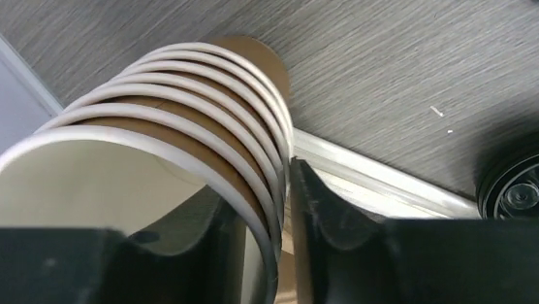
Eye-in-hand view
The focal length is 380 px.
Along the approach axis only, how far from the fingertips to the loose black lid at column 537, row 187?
3.2 cm
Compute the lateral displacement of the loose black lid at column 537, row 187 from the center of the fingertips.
right 16.5 cm
